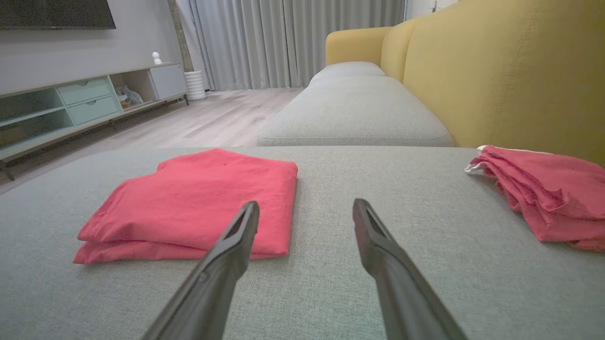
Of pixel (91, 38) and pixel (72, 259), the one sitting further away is pixel (91, 38).
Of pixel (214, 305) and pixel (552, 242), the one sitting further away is pixel (552, 242).
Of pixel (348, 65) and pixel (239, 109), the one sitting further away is pixel (239, 109).
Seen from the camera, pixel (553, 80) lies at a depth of four hundred fifteen millimetres.
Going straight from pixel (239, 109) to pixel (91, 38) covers one thousand four hundred thirteen millimetres.
